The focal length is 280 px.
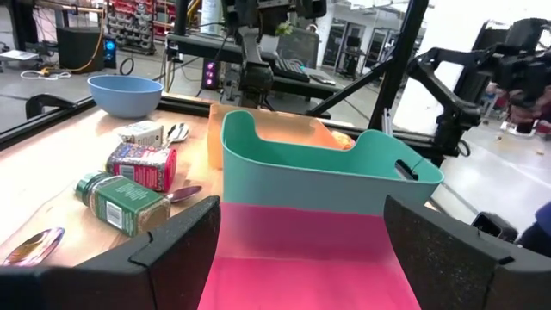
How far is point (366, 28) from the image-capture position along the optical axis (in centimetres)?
463.5

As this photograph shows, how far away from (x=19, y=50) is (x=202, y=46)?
4.63 meters

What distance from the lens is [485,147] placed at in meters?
4.51

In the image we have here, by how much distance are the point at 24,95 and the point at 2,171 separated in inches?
141.09

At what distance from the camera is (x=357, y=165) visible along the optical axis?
19.24 inches

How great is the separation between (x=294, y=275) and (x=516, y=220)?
3.08m

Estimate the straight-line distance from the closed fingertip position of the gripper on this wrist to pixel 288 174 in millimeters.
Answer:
165

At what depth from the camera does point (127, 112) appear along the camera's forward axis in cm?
59.7

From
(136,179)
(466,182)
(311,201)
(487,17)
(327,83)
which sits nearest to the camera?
(311,201)

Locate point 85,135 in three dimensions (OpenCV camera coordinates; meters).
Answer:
(-0.354, -0.041, 0.509)

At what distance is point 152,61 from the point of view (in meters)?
5.08

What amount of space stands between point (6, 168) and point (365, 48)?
513.0cm

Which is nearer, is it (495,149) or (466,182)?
(466,182)

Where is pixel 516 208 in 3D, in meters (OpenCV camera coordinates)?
(2.323, 0.497, 2.691)

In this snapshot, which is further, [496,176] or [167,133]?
[496,176]

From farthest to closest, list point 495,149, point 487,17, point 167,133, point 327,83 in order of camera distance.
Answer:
point 495,149, point 487,17, point 327,83, point 167,133

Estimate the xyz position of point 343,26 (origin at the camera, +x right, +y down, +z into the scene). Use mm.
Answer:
(1107, -2207, 4659)

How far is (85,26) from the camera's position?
14.520ft

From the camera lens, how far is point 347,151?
486 mm

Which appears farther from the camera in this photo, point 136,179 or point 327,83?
point 327,83

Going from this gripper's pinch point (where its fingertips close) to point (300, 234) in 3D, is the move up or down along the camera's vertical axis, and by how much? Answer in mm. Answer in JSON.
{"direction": "down", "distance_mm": 68}

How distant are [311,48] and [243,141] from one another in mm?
2250

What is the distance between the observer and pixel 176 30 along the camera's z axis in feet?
3.79

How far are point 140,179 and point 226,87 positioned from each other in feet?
1.83

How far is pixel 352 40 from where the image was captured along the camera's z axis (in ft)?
15.52

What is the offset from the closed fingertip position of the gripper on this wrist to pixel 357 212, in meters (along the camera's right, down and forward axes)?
(0.080, 0.042, 0.205)

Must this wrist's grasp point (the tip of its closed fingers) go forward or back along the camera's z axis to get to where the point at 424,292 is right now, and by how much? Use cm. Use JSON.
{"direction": "back", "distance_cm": 2.7}
